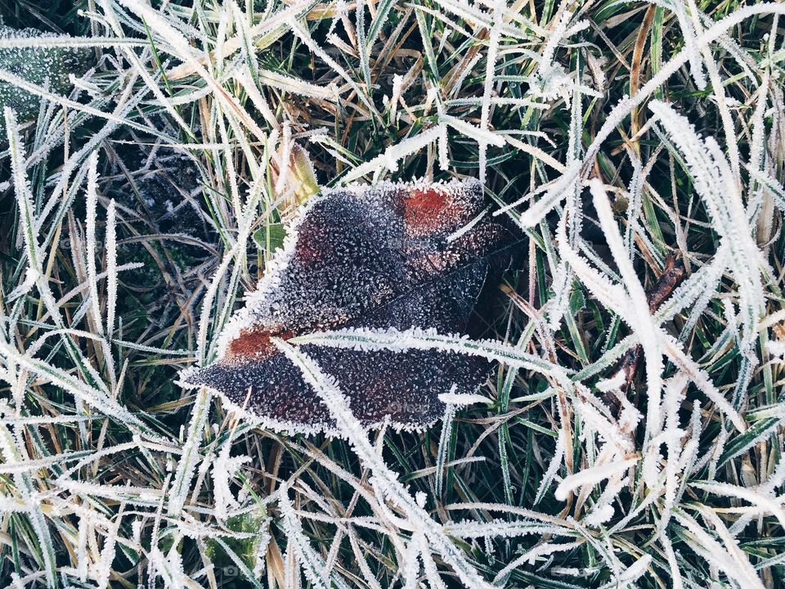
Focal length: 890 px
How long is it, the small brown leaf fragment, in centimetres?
Roughly 2.9 centimetres.

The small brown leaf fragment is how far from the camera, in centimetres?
Roughly 15.8 centimetres.

